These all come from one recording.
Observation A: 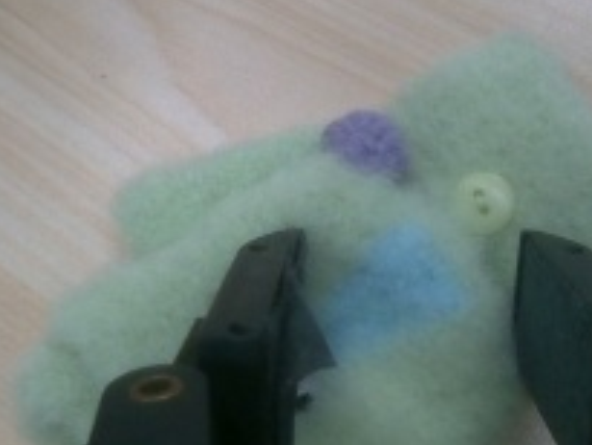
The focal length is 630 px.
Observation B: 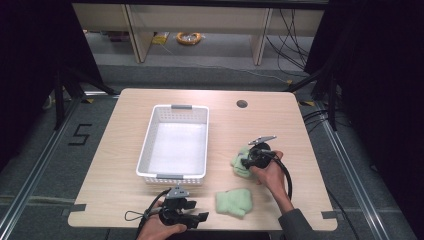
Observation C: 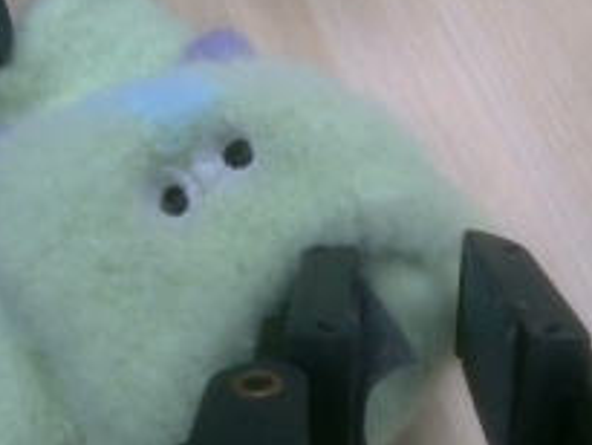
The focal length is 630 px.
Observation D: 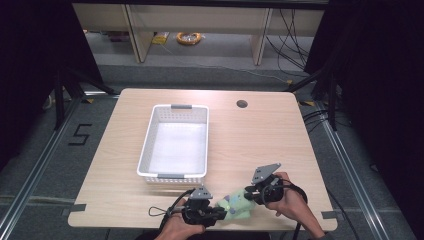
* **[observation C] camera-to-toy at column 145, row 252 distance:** 0.096 m
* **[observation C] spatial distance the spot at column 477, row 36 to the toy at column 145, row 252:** 0.106 m
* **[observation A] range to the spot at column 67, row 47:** 0.151 m
